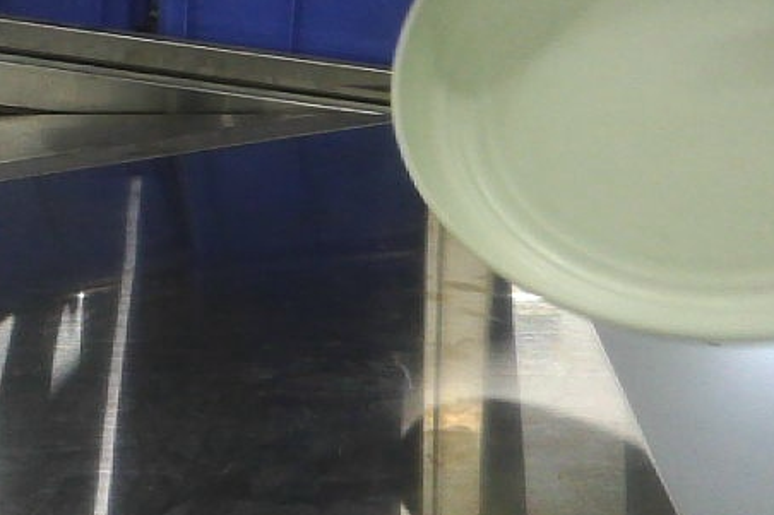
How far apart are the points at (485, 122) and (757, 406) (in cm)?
153.4
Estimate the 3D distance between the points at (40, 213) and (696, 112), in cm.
80.1
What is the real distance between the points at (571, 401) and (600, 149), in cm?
10.0
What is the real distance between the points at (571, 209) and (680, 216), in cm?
3.6
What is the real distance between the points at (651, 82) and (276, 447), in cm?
19.3
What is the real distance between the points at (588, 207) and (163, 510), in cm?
17.8
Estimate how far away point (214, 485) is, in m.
0.290
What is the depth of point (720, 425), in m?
1.596
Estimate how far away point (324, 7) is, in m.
0.788
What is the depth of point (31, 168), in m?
0.830
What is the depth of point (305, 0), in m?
0.790
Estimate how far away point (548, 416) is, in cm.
32.3
